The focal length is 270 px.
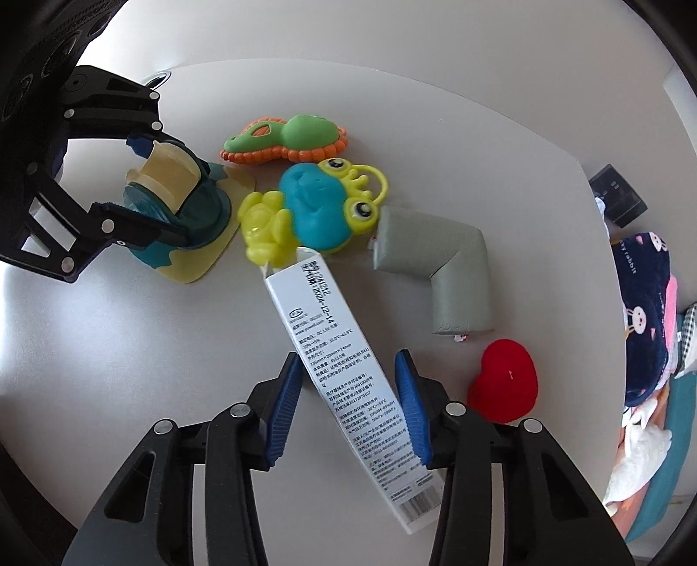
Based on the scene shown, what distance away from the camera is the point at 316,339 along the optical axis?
109mm

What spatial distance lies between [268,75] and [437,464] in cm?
31.6

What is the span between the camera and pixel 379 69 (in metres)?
0.214

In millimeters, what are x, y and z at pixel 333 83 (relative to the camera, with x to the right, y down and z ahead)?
(-15, -199, 198)

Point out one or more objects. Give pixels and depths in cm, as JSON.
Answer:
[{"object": "frog toy", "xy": [314, 209], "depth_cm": 12.2}, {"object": "red heart", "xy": [505, 379], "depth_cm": 11.9}, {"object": "table", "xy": [436, 109], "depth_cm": 20.7}, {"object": "seahorse toy", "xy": [288, 139], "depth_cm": 13.8}, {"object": "grey foam elbow", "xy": [453, 270], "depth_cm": 12.3}, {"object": "white box", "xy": [344, 375], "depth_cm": 10.7}]

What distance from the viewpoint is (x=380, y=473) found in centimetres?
9.5

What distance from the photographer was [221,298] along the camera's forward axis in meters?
0.134

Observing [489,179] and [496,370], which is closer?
[496,370]

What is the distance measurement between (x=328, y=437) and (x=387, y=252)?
0.097 meters

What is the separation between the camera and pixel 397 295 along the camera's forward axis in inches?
5.82

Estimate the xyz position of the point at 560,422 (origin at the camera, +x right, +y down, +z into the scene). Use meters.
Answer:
(0.164, 0.101, 0.139)

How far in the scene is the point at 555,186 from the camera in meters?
0.208

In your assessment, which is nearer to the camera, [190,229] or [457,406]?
[457,406]

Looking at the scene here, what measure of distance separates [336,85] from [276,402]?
260 mm

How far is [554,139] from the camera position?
0.232 meters

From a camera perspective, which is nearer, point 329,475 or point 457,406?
point 457,406

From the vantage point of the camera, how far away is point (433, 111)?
0.205 m

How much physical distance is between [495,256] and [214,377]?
19.1cm
